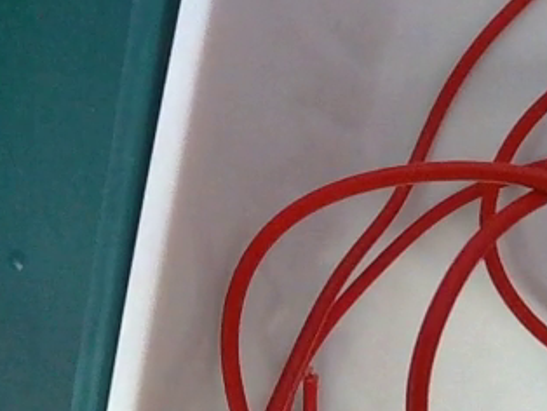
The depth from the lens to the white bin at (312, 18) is 0.128 m.
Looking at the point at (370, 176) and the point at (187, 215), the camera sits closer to the point at (187, 215).
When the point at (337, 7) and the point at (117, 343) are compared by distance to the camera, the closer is the point at (117, 343).
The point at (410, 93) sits 0.151 m from the camera.
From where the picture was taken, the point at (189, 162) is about 0.104 m away.
